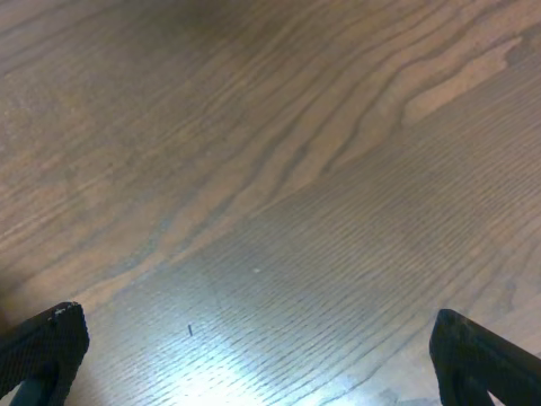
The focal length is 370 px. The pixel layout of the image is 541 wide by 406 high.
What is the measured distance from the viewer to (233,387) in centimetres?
29.6

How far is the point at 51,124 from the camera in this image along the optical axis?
0.275 metres

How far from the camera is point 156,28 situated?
0.280 metres

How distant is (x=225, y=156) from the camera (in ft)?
0.950

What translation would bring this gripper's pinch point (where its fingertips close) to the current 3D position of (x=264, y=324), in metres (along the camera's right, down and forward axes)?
(-0.001, 0.064, 0.202)

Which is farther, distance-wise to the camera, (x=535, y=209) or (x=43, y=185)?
(x=535, y=209)

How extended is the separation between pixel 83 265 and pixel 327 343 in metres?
0.206

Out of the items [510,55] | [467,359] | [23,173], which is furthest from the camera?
[510,55]

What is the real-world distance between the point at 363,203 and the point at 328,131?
2.56 inches

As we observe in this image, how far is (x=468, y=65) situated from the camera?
30.7 cm

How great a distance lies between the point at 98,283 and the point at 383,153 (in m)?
0.251

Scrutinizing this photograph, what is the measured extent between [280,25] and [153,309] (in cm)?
24.8

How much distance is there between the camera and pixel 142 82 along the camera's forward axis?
281 mm

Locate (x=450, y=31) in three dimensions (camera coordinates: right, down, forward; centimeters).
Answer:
(14.7, -14.1, 30.4)

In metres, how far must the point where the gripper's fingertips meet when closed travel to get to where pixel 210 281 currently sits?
0.203

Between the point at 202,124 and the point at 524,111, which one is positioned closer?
the point at 202,124

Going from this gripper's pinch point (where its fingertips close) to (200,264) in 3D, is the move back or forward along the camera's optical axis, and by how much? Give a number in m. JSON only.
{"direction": "forward", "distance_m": 0.195}

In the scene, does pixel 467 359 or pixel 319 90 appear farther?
pixel 319 90

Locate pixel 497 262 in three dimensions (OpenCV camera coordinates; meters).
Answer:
(0.191, 0.050, 0.315)

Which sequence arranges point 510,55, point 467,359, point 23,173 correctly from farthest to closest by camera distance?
1. point 510,55
2. point 23,173
3. point 467,359

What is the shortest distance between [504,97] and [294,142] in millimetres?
181

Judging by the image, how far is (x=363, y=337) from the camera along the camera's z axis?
1.004 ft

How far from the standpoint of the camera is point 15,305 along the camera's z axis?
0.907 feet

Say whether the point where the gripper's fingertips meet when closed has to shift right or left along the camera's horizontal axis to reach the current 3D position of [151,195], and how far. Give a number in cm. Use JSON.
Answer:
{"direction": "left", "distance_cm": 8.9}

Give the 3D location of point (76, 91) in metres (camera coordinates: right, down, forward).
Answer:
(-0.151, -0.086, 0.276)

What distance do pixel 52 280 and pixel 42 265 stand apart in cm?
1.4

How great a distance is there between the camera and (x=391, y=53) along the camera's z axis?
30.0cm
